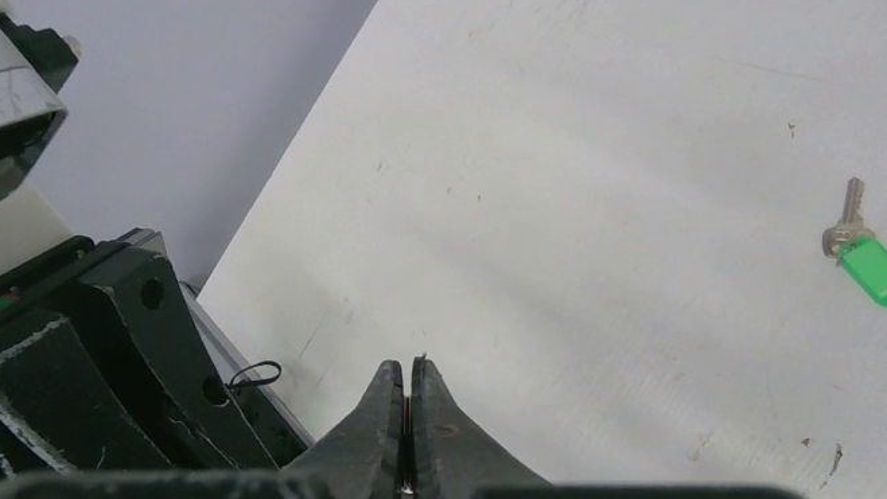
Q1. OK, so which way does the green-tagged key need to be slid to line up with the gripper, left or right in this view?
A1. left

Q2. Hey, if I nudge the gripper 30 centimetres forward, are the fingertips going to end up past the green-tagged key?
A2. yes

